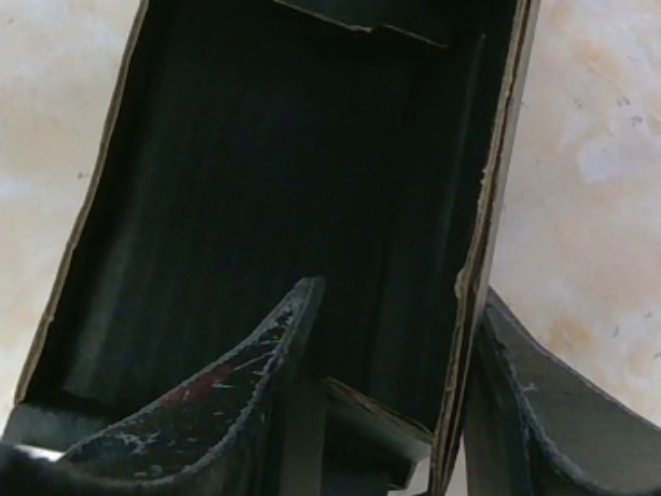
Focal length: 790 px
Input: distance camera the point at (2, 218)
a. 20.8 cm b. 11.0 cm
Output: a
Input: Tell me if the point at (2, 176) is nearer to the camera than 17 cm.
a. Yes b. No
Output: b
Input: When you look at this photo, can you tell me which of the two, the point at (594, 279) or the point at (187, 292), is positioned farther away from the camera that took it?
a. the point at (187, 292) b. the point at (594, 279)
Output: b
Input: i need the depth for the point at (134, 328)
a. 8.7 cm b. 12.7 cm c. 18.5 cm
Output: c
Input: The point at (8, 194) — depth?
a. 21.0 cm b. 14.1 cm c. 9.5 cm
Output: a
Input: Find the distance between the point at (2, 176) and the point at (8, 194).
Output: 0.5 cm
